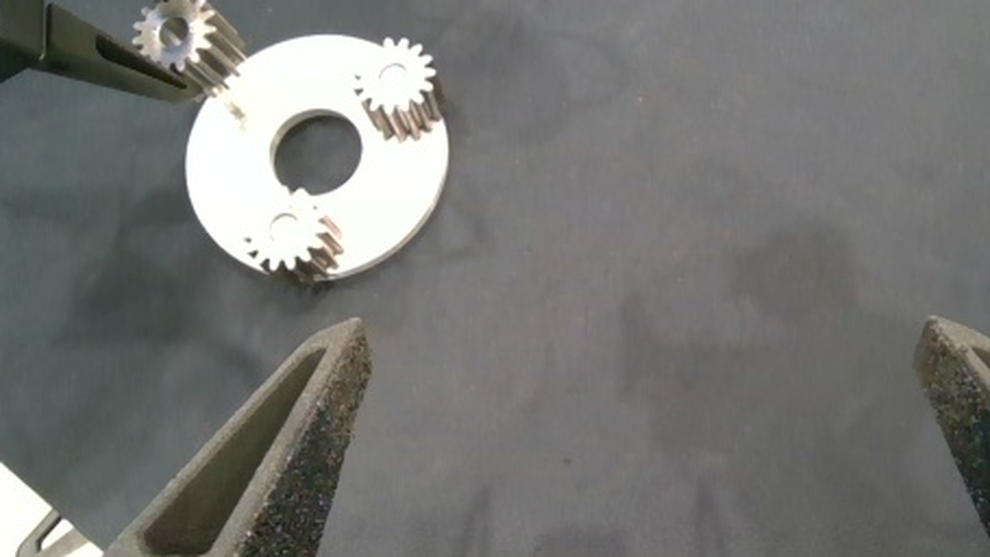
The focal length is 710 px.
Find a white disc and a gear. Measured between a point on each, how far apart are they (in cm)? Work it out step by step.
White disc: at (294, 85), depth ≈ 37.3 cm
Gear: at (397, 85), depth ≈ 35.5 cm
Offset in the image plane ≈ 5.9 cm
Depth offset = 37.3 - 35.5 = 1.8 cm
Straight-line distance = √(offset in the image plane² + depth offset²) = √(5.9² + 1.8²) = 6.2 cm
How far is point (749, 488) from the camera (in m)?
0.34
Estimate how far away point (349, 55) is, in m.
0.38
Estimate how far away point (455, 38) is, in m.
0.39
